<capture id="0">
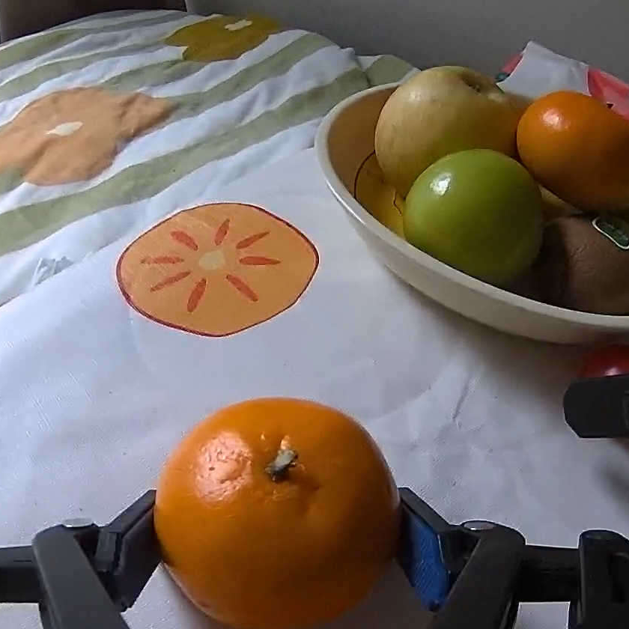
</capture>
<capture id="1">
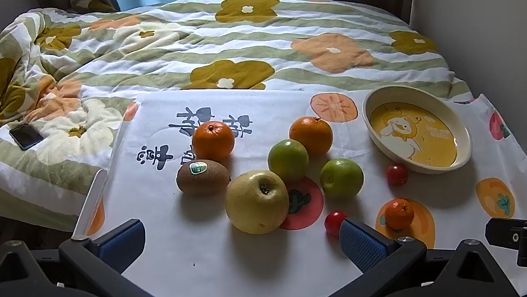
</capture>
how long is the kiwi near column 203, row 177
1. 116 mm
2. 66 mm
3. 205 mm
2
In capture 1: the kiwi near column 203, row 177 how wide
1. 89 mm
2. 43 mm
2
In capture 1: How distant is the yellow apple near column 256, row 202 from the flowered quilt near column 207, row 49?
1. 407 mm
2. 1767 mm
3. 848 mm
3
